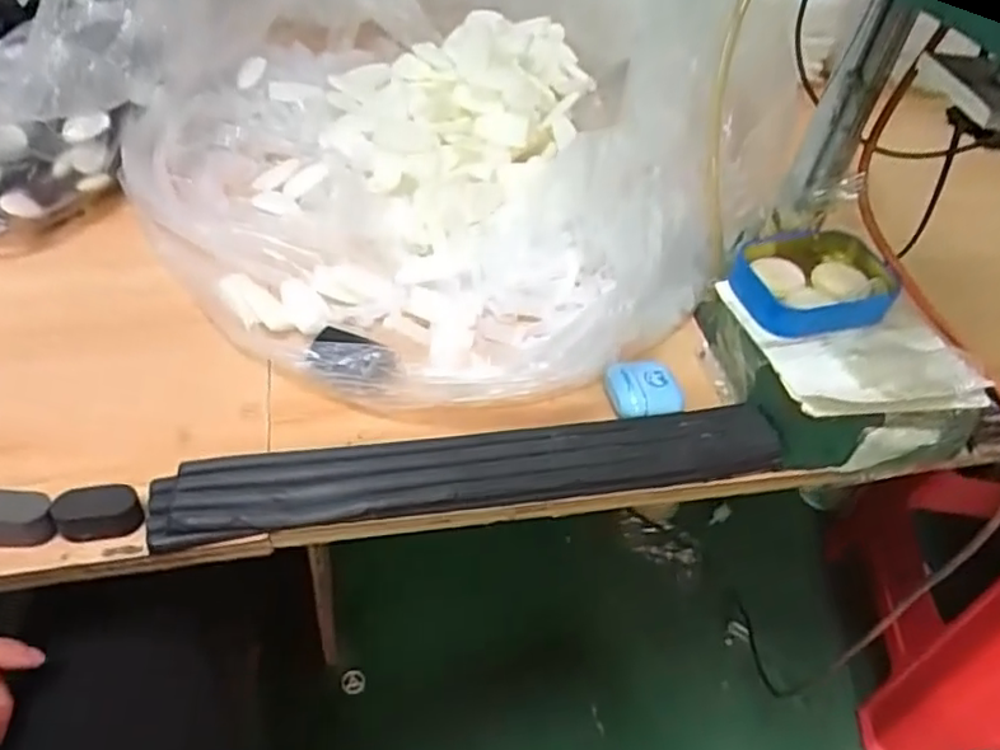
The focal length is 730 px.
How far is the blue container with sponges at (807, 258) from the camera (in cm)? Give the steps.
Edge pixels: (734, 296), (887, 268)
Physical size ≈ 10.5 cm
Size in the image = √((887 - 734)² + (296 - 268)²) = 156 px
Distance = focal length × physical size / size in the image = 730 × 10.5 / 156 = 49.1 cm
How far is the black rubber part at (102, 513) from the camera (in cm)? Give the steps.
Edge pixels: (51, 519), (142, 506)
Physical size ≈ 4.4 cm
Size in the image = √((142 - 51)² + (519 - 506)²) = 92 px
Distance = focal length × physical size / size in the image = 730 × 4.4 / 92 = 34.9 cm
